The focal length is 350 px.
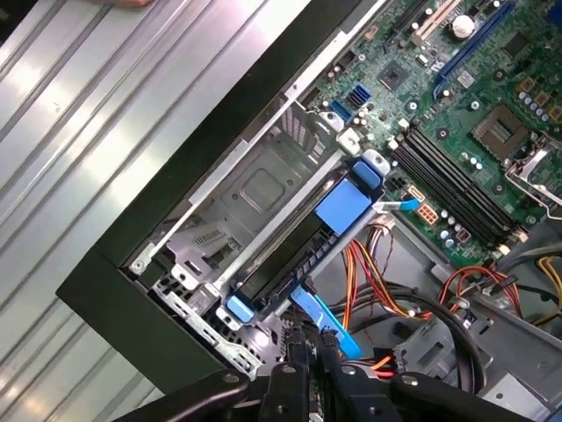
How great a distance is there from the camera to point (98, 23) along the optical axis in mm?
354

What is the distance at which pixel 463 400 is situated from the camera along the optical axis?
10.0cm

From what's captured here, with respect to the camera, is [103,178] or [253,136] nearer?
[253,136]

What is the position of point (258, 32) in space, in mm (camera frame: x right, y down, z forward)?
(-22, -184, 349)

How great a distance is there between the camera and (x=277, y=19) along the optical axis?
34.8cm

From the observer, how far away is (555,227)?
0.343m

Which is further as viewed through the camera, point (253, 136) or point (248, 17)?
point (248, 17)

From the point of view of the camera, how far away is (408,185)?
335 mm

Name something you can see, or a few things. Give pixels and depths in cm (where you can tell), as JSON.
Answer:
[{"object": "disk", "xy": [285, 265], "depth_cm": 20.6}, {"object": "flat blue cable", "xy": [320, 321]}]

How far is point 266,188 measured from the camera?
0.357 metres

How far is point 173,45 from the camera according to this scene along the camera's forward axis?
0.353m

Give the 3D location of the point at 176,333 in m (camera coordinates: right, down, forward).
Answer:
(-0.057, 0.065, 0.189)

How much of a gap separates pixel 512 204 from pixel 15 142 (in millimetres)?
511

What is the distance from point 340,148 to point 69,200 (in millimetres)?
309

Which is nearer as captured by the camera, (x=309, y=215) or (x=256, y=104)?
(x=256, y=104)

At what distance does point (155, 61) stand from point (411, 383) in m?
0.366

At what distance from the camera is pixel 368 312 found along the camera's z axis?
1.169 feet

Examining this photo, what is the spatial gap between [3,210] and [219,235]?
246 mm
